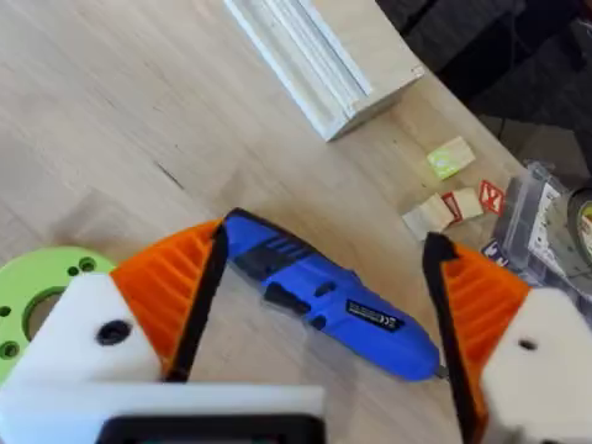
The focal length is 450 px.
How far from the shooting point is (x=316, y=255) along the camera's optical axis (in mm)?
334

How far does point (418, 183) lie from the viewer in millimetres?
451

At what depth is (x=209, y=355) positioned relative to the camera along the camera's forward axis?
0.318 m

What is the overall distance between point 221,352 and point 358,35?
0.969 feet

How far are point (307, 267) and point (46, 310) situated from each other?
16.7cm

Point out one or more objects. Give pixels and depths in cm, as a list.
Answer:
- blue screwdriver (329,307): 32.4 cm

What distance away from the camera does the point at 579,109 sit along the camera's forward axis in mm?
2342

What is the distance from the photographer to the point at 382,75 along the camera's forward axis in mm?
402

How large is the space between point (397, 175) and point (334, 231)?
0.099 metres

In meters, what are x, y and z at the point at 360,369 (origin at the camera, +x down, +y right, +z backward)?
(0.118, 0.052, -0.362)

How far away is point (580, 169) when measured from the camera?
2059 mm

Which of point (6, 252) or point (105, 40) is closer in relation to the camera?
point (6, 252)

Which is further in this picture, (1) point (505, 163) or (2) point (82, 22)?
(1) point (505, 163)

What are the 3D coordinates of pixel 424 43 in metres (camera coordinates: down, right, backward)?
(-0.793, 0.572, -1.968)

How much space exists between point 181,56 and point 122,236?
16.5 centimetres

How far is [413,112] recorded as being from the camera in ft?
1.576

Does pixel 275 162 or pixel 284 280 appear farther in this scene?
pixel 275 162

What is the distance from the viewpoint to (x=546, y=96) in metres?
2.257
